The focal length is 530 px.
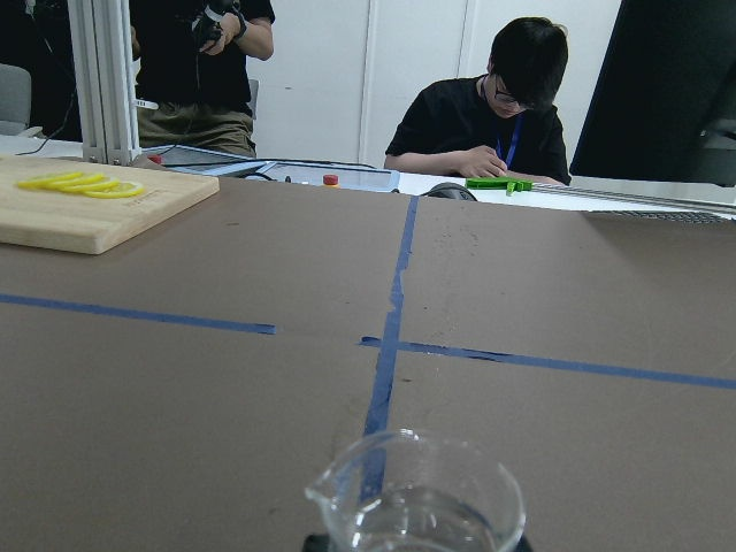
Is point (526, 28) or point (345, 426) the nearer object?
point (345, 426)

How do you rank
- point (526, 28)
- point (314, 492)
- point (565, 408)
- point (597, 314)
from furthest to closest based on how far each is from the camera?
point (526, 28), point (597, 314), point (565, 408), point (314, 492)

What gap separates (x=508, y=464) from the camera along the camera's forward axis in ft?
0.769

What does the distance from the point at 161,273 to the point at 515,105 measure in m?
1.282

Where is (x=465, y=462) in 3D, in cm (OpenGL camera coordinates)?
(4.1, -8.2, -23.0)

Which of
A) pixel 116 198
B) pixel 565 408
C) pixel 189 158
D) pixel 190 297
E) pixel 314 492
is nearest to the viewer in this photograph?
pixel 314 492

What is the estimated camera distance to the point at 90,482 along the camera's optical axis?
207 millimetres

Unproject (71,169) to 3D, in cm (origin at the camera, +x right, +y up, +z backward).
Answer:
(-34.1, 12.0, -60.8)

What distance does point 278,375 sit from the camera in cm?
28.5

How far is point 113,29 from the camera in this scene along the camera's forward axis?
630 millimetres

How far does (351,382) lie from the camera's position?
28.5cm

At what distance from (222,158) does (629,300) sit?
97.7cm

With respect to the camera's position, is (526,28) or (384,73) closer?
(526,28)

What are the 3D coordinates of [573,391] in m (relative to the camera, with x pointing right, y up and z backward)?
(0.112, -0.065, -0.293)

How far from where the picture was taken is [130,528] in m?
0.188

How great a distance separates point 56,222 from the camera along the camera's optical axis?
435mm

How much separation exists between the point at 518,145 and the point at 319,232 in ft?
3.825

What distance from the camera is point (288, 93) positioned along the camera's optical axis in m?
2.493

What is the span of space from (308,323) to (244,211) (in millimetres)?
263

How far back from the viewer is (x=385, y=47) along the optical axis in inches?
94.15

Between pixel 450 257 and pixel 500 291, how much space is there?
81mm

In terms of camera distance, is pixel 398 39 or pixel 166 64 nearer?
pixel 166 64

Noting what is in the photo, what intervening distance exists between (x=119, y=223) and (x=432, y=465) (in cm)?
34.6
